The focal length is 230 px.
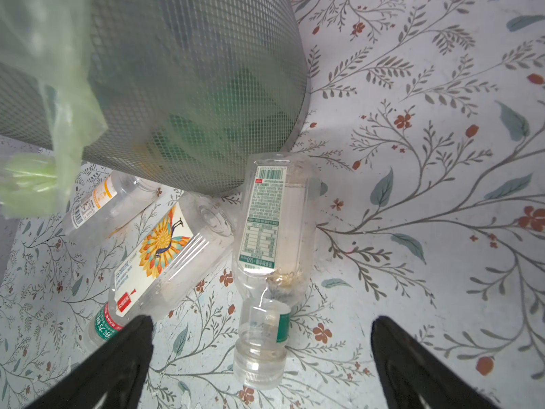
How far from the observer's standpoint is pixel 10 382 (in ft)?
1.188

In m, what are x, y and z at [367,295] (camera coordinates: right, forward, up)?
(0.074, 0.186, -0.067)

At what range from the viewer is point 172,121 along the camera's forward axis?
0.467 feet

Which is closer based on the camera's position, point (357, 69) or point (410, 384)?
point (410, 384)

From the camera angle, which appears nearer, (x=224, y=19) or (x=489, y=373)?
(x=224, y=19)

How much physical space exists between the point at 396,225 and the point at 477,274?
56 mm

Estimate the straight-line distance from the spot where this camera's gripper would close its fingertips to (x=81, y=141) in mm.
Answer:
110

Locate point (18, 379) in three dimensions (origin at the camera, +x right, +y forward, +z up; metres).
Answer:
(-0.406, 0.354, -0.262)

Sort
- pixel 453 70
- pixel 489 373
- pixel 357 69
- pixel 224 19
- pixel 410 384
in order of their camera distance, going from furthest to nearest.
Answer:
pixel 357 69
pixel 453 70
pixel 489 373
pixel 224 19
pixel 410 384

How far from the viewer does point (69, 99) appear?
8.2 cm

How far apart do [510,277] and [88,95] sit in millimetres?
250

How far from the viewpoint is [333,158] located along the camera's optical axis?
0.723 feet

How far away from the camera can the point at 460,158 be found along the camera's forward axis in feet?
0.591

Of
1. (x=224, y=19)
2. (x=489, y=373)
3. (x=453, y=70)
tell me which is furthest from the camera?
(x=453, y=70)

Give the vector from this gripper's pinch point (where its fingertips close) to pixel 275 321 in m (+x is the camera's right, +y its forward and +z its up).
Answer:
(0.007, 0.074, -0.032)

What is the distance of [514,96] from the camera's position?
0.572 ft

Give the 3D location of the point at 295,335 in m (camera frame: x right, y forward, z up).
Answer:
(0.020, 0.201, -0.106)

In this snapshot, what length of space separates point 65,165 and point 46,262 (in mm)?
445

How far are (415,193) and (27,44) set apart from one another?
8.97 inches

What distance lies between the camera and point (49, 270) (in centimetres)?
38.8

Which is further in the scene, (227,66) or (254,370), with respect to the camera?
(254,370)

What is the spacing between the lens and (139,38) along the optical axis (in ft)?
0.325

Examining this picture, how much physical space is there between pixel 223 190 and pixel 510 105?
24.8cm

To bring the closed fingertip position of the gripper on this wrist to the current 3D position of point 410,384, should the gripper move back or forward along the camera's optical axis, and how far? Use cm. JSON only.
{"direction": "back", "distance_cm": 2.0}

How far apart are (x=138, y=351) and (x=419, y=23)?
0.309 metres

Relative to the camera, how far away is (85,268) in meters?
0.346

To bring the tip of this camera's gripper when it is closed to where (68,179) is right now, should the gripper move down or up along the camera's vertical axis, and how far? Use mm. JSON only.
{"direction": "up", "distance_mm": 60}
